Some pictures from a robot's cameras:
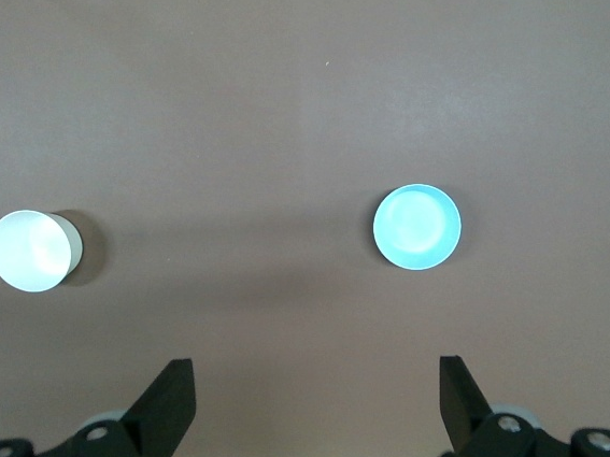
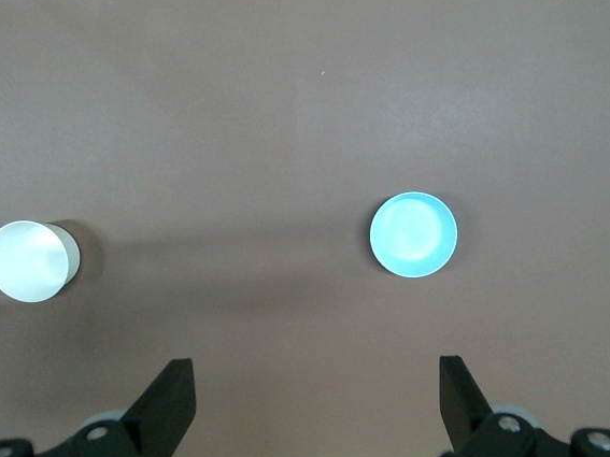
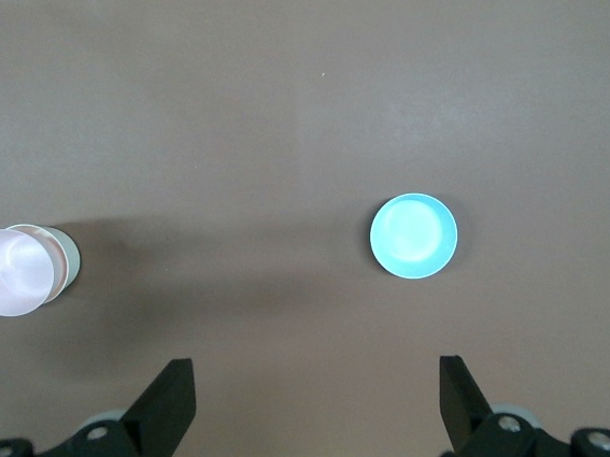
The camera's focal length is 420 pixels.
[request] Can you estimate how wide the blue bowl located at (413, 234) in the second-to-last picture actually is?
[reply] Approx. 123 mm.
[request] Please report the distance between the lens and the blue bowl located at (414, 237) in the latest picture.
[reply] Approx. 612 mm.
